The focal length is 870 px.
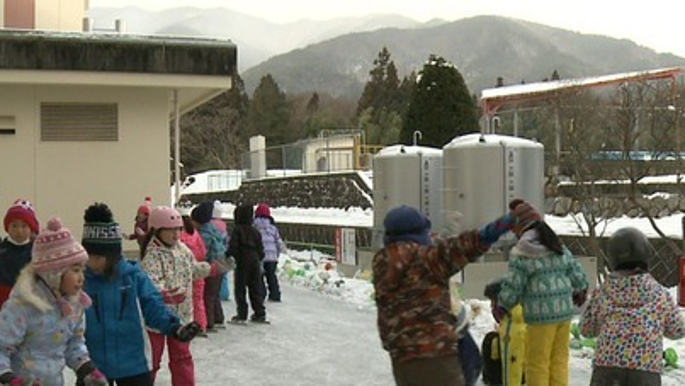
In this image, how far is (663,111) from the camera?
23327mm

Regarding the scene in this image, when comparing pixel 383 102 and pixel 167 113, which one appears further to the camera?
pixel 383 102

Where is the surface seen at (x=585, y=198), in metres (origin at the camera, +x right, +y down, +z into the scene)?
(5.71, 0.12, 20.54)

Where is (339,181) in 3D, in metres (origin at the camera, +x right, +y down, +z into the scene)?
(-0.12, -0.40, 29.02)

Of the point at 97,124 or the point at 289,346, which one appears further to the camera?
the point at 97,124

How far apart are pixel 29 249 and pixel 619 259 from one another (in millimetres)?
3936

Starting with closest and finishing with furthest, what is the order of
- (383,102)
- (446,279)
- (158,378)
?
(446,279), (158,378), (383,102)

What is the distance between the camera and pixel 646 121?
76.1ft

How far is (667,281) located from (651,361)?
43.6 ft

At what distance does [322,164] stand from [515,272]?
3015 centimetres

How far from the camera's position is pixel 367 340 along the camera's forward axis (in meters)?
10.1

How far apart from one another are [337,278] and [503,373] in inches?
325

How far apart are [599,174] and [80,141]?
1357cm

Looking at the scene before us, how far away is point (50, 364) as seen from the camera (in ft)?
14.5

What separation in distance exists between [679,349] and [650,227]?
11.4 meters

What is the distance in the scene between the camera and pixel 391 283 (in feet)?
14.6

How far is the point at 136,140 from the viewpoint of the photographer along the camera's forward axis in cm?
1530

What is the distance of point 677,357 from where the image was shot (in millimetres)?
8415

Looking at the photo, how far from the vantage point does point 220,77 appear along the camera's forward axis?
15.2 m

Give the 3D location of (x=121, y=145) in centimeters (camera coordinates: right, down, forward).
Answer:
(-390, -84, 1522)

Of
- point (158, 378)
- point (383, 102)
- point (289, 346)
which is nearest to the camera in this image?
point (158, 378)

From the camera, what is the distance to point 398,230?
4.50 m
